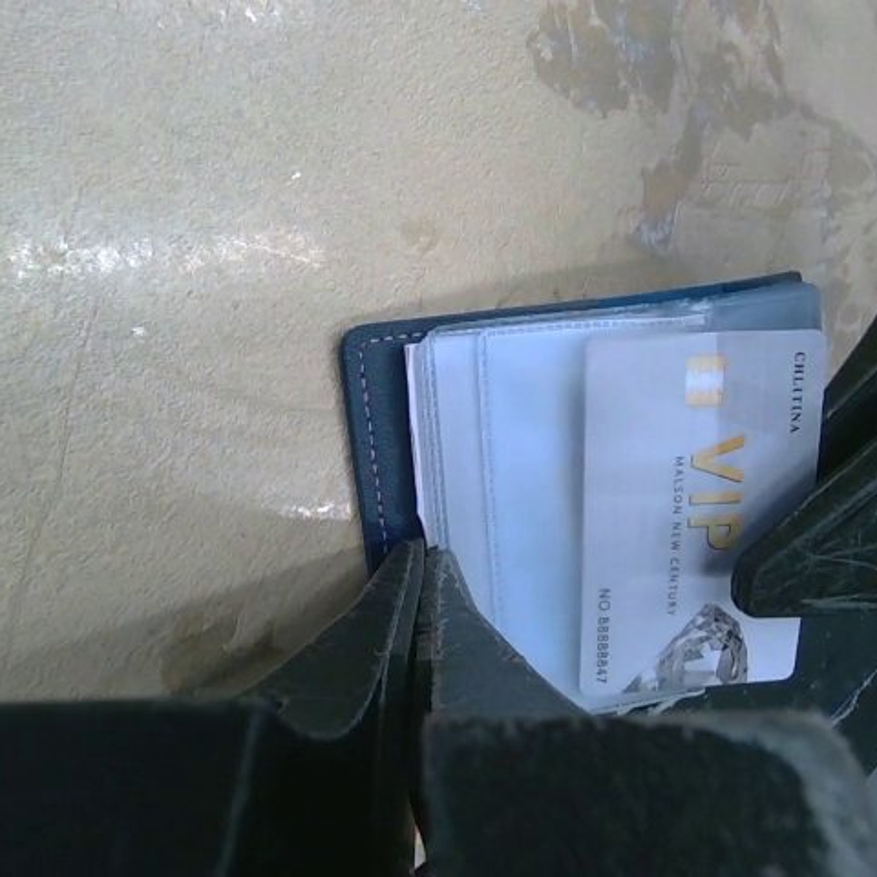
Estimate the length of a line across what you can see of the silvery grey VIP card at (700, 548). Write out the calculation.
Real size ~ 8.1 cm
Endpoints: (698, 686), (704, 333)
Apparent size = sqrt((704 - 698)**2 + (686 - 333)**2) = 353 px
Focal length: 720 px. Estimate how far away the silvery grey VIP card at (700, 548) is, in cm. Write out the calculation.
Depth = focal length * real size / apparent size = 720 * 8.1 / 353 = 16.5 cm
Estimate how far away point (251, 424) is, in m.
0.130
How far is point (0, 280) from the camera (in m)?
0.103
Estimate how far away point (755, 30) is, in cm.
23.0
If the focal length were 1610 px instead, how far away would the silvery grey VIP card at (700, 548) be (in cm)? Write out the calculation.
Depth = focal length * real size / apparent size = 1610 * 8.1 / 353 = 36.9 cm
